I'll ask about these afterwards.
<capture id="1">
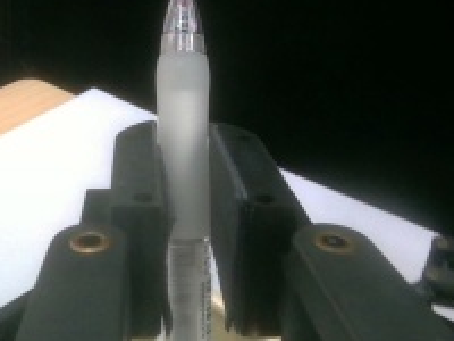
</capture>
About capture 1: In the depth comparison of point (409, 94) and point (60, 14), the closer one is point (409, 94).
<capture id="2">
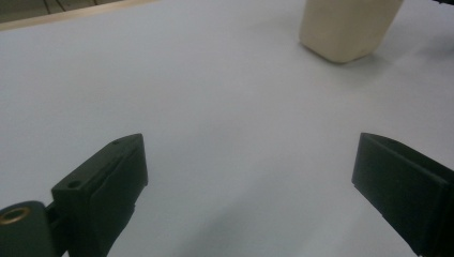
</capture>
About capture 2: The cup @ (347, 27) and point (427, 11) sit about twelve inches from each other.
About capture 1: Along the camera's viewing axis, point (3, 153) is sixteen inches out.
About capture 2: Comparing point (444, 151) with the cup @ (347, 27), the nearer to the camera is point (444, 151).
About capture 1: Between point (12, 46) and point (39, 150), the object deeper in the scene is point (12, 46).
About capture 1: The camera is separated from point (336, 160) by thirty-three inches.
